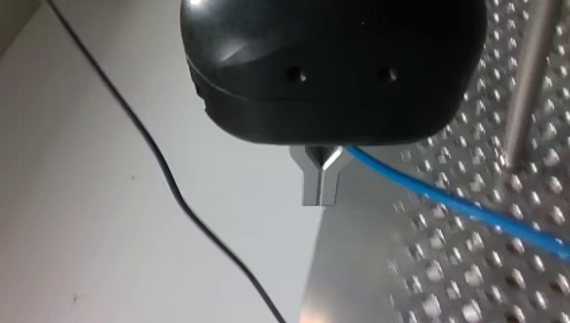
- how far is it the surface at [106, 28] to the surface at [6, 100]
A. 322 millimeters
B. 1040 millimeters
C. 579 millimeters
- C. 579 millimeters
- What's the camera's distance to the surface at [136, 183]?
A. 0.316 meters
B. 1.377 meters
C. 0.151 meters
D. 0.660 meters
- B. 1.377 meters
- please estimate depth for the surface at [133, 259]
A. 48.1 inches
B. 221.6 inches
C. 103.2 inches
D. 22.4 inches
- A. 48.1 inches
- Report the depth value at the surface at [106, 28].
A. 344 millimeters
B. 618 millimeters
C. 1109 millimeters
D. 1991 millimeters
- D. 1991 millimeters
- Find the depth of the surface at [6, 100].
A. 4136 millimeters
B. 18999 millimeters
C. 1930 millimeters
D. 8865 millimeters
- C. 1930 millimeters
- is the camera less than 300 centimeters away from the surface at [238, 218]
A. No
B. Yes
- B. Yes
